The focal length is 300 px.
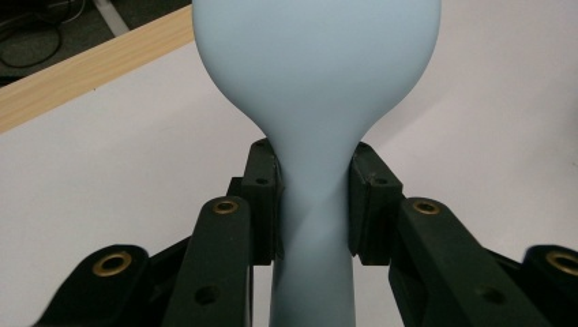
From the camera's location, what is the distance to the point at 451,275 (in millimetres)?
53

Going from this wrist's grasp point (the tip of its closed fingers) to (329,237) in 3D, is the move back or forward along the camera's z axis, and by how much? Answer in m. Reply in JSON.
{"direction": "back", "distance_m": 0.019}

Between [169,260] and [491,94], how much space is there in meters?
0.370

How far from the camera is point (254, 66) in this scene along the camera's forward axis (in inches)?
3.16

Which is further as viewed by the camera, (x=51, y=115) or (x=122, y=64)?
(x=122, y=64)

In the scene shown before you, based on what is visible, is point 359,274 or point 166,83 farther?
point 166,83

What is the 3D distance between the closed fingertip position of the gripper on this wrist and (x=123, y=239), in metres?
0.211

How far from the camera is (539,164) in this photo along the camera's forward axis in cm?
28.1

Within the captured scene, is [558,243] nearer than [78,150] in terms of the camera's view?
Yes

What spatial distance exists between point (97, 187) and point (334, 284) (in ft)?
0.865

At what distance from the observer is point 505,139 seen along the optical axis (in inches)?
11.59

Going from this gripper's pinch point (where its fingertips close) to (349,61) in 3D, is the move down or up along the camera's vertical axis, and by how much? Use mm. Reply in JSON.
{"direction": "up", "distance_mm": 28}

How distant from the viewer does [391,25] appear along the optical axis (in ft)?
0.242

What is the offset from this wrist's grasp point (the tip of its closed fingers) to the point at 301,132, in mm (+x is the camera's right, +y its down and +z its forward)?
(-6, -11, -22)

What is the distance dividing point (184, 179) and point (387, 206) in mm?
230

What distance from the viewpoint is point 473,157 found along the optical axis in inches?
11.23

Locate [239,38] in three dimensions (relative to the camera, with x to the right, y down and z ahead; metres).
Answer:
(-0.013, -0.033, 0.078)

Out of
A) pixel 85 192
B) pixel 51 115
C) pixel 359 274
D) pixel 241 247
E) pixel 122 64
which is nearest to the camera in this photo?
pixel 241 247

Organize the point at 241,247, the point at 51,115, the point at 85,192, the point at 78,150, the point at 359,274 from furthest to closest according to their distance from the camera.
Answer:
the point at 51,115 → the point at 78,150 → the point at 85,192 → the point at 359,274 → the point at 241,247

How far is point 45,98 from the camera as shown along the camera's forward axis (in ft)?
1.150

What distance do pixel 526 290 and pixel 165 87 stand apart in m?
0.346

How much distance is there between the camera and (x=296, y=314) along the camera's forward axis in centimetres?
8.9

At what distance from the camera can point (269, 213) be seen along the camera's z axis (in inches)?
3.18

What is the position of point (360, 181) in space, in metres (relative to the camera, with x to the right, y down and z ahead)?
(0.021, 0.005, 0.086)

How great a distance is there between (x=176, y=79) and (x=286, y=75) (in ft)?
0.967

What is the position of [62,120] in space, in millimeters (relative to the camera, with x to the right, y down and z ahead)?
(-239, -46, 309)

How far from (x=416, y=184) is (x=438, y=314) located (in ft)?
0.774
